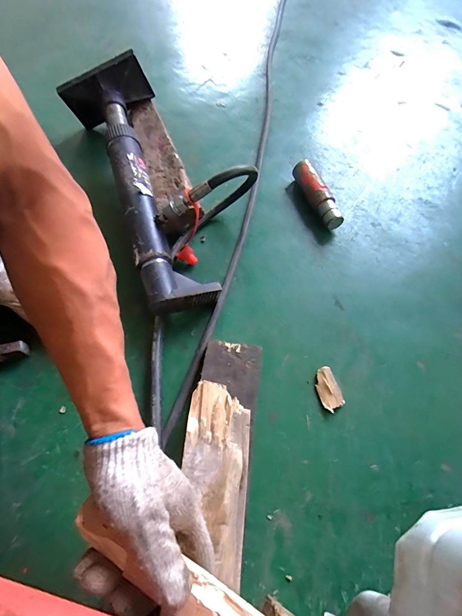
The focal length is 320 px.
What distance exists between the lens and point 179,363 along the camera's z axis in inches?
17.61

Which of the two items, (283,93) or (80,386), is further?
(283,93)

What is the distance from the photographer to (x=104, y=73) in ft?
1.931

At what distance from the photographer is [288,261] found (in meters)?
0.536

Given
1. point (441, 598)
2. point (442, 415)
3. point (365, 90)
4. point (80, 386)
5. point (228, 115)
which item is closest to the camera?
point (441, 598)

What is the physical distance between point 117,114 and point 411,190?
574 mm

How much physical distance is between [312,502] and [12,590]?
0.297 meters

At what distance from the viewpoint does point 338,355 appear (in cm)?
46.1

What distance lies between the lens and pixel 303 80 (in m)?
0.789

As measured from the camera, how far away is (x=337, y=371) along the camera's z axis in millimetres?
452

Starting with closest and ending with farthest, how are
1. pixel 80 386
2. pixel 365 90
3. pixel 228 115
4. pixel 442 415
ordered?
pixel 80 386, pixel 442 415, pixel 228 115, pixel 365 90

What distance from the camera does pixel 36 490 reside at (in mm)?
372

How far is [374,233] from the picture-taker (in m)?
0.566

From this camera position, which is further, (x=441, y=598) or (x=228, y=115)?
(x=228, y=115)

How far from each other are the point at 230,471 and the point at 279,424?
108 mm

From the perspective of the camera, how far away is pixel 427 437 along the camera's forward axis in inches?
16.84

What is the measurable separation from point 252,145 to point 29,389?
61.1cm

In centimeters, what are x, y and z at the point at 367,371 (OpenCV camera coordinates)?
(19.5, 9.1, 45.3)

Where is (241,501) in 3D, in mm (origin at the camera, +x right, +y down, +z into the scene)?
(11, 203, 332)

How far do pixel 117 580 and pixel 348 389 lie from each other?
13.09 inches

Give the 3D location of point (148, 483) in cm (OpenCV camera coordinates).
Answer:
(-6.5, 13.8, 25.0)

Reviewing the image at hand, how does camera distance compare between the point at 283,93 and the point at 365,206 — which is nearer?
the point at 365,206

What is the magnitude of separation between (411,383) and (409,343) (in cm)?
6.0
